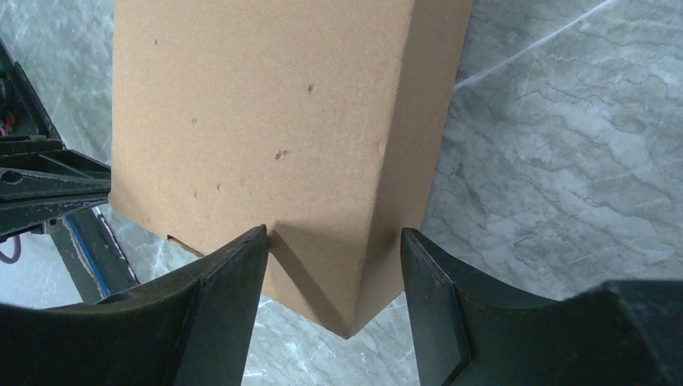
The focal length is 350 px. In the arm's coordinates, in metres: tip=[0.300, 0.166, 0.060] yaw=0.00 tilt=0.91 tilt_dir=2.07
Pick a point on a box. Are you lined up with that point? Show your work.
Box: pixel (283, 96)
Where the gripper would land if lowered straight down: (334, 235)
Gap right in the image ~ -0.015 m
Gap up in the image ~ 0.058 m
Image right, in the arm's axes = (cos(yaw), sin(yaw)) = (cos(0.00), sin(0.00)) = (1.000, 0.000)
Image up, in the arm's axes = (-sin(yaw), cos(yaw)) = (0.000, 1.000)
Move = gap right * image right + gap up * image up = -0.015 * (1.000, 0.000) + 0.058 * (0.000, 1.000) = (-0.015, 0.058) m
Goal = tip + move = (0.300, 0.166) + (-0.015, 0.058) = (0.285, 0.224) m
Distance to move = sqrt((-0.015)**2 + 0.058**2) = 0.060 m
Lined up (within 0.02 m)? 0.060 >= 0.02, so no
